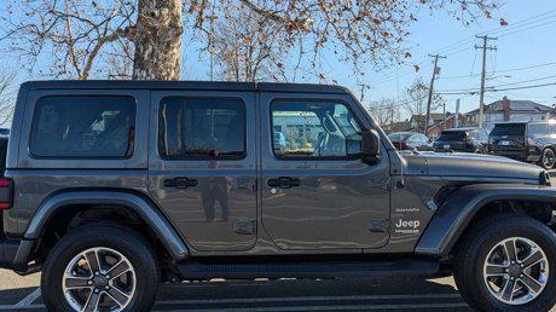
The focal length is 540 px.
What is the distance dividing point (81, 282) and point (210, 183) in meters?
1.28

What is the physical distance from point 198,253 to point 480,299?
2331mm

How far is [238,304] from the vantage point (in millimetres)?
5114

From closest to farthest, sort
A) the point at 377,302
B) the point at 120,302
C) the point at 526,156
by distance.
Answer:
1. the point at 120,302
2. the point at 377,302
3. the point at 526,156

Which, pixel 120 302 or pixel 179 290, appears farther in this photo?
pixel 179 290

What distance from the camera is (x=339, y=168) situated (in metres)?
4.46

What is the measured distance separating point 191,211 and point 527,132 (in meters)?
19.5

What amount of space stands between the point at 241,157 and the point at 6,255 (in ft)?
6.58

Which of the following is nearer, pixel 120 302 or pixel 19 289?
pixel 120 302

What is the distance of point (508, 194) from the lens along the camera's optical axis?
4.46m

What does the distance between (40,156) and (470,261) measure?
11.7 feet

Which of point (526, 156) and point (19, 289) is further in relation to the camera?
point (526, 156)

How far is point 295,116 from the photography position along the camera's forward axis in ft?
15.0

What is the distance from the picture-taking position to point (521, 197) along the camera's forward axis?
14.7ft

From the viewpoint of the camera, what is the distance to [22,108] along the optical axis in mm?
4356

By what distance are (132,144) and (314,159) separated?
1497 mm

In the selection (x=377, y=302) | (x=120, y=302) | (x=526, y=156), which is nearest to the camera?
(x=120, y=302)

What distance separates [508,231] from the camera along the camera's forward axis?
4.43 metres

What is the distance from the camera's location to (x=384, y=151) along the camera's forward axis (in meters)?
4.53

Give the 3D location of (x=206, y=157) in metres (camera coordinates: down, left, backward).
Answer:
(0.01, 0.59, -4.38)

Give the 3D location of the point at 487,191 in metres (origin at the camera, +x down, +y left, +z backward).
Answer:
(0.29, -1.73, -4.44)

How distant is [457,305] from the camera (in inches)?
197

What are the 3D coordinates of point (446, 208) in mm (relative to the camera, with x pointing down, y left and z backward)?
(440, -1411, -4509)
